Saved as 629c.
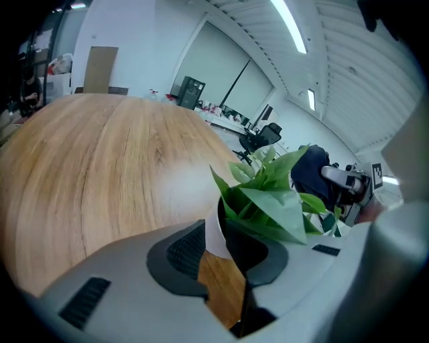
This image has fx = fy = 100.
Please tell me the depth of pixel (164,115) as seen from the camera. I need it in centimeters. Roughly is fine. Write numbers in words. forty-seven centimetres
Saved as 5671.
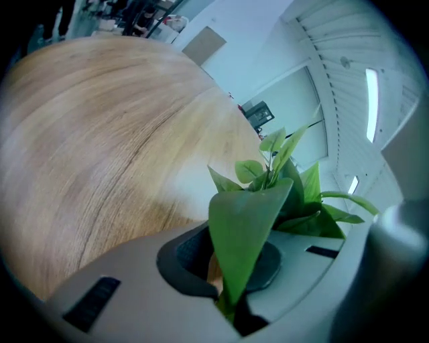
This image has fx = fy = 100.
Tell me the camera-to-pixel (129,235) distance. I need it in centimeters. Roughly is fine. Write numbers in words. eight centimetres
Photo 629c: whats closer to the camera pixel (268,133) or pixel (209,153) pixel (209,153)
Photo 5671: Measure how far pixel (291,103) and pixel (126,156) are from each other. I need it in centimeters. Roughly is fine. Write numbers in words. three hundred fifty-seven centimetres
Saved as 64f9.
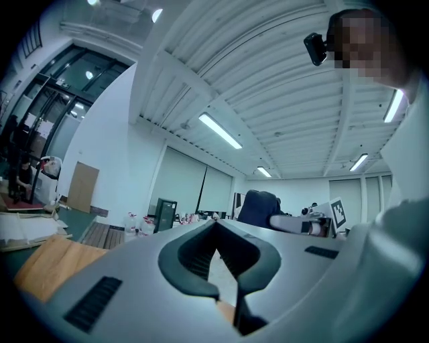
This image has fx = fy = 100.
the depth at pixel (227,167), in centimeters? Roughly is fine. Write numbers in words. four hundred seventy-nine centimetres
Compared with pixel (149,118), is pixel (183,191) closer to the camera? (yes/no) no
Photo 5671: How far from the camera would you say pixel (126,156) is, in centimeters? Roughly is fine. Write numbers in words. eleven centimetres
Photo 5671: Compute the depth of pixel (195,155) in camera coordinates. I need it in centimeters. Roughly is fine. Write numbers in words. twenty centimetres
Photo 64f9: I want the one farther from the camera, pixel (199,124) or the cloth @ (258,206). pixel (199,124)
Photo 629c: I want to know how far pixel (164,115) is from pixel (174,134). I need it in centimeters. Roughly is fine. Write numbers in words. twenty centimetres
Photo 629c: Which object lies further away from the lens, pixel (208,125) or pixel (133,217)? pixel (208,125)
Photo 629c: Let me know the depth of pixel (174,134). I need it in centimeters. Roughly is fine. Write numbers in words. thirty-eight centimetres
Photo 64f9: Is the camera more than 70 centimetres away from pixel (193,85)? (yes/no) yes
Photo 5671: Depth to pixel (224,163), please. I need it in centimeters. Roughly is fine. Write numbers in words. twenty-eight centimetres
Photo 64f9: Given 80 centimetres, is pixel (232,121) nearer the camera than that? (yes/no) no
